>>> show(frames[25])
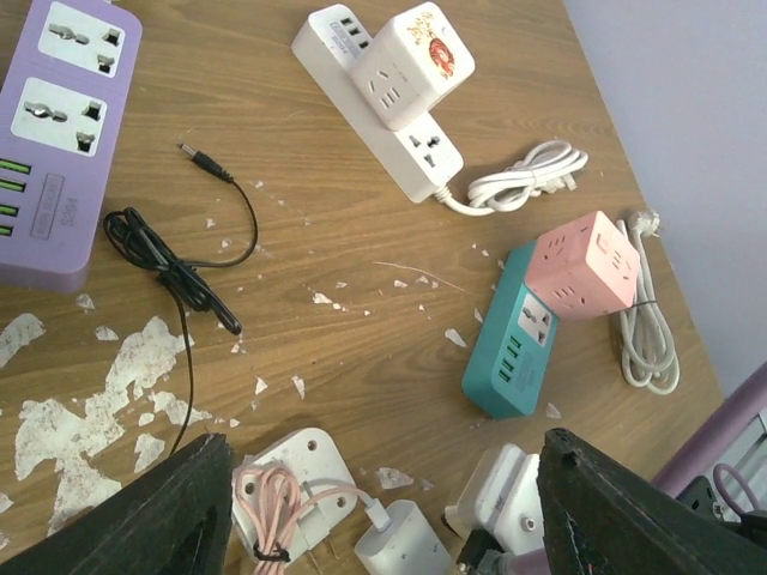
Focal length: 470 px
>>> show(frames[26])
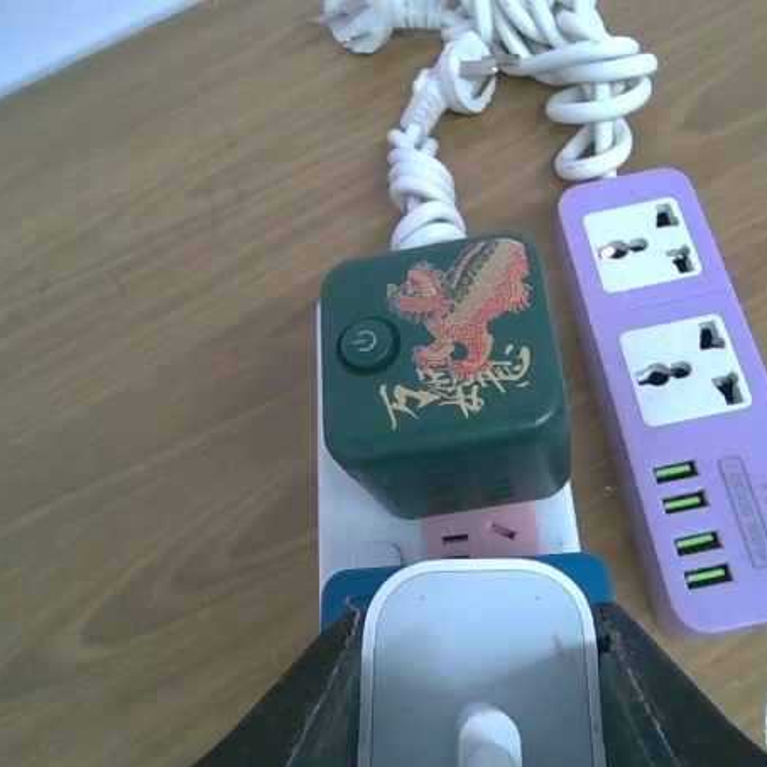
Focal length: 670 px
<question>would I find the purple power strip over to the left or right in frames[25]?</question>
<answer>Left.</answer>
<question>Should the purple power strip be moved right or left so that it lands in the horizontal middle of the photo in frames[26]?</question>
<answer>Left.</answer>
